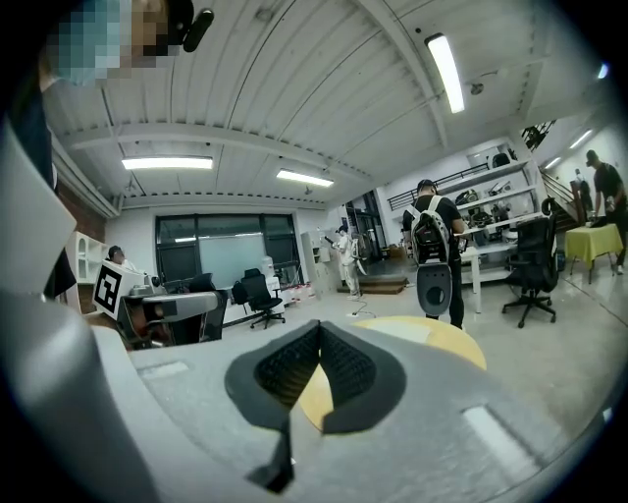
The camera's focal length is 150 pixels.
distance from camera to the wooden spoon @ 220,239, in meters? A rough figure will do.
not in frame
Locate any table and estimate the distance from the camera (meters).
442,339, 0.4 m
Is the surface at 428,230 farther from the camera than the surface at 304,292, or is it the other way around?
the surface at 304,292
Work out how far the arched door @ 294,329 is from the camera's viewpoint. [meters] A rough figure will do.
no arched door visible
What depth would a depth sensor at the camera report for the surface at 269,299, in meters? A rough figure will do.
3.0 m
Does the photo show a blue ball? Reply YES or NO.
NO
